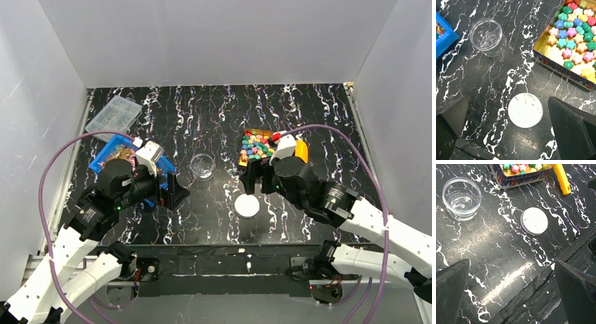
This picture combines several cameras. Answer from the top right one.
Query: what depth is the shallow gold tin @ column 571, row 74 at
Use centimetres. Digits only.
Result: 31
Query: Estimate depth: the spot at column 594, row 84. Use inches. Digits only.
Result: 11
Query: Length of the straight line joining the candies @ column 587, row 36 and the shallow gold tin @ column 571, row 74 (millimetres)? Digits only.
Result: 109
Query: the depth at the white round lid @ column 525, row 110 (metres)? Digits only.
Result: 0.35
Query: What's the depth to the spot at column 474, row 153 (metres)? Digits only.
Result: 0.36
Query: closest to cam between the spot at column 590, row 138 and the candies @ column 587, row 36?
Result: spot at column 590, row 138
